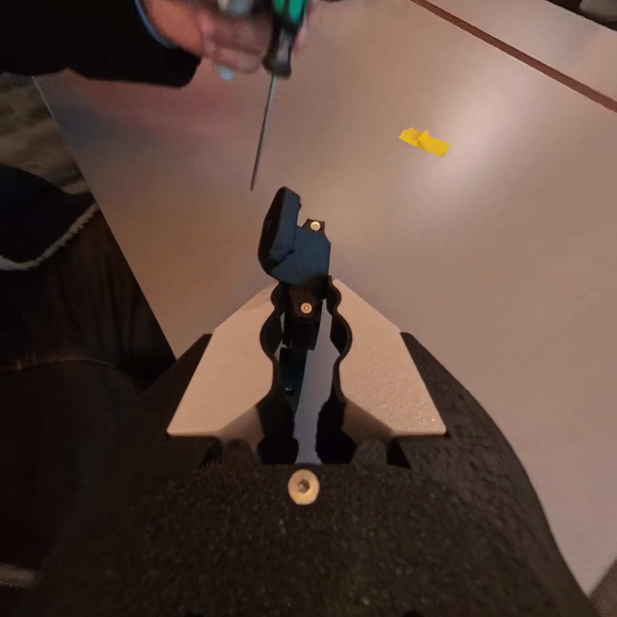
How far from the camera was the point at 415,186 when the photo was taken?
283 mm

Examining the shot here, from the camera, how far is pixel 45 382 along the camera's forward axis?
234mm

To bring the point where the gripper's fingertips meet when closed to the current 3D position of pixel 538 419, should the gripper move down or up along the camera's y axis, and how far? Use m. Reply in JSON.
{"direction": "down", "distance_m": 0.098}

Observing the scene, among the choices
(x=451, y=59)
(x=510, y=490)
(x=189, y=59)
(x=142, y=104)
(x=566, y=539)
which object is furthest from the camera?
(x=451, y=59)

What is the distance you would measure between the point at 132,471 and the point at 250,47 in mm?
282

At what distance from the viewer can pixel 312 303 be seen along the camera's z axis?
132mm

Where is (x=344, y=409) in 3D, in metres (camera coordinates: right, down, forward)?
(0.010, 0.027, 0.070)

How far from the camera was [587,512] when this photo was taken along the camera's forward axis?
17.0cm

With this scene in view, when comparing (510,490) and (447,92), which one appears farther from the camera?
(447,92)

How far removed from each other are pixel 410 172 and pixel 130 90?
1.281 ft

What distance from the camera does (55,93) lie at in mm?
353

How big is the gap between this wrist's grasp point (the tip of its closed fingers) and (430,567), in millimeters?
127

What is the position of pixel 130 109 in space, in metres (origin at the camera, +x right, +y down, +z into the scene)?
(-0.233, -0.260, 0.338)

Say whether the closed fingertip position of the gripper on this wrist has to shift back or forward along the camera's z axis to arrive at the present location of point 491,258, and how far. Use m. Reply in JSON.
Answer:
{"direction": "forward", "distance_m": 0.095}

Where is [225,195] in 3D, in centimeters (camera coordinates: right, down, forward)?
(-9.0, -12.3, 28.2)

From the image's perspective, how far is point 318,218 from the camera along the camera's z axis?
269 mm

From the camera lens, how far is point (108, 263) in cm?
30.0

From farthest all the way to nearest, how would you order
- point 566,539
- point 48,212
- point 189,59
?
1. point 48,212
2. point 189,59
3. point 566,539

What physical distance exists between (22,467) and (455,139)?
521mm

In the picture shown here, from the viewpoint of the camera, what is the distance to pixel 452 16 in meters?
0.42

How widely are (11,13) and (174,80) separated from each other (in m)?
0.11

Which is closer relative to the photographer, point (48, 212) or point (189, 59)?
point (189, 59)

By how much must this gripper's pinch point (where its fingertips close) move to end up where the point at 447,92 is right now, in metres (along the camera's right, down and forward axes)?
(0.187, -0.273, 0.193)

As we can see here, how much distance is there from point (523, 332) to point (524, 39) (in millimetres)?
485

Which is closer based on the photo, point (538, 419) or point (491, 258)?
point (538, 419)

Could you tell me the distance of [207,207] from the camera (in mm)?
276

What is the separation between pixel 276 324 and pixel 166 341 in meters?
0.27
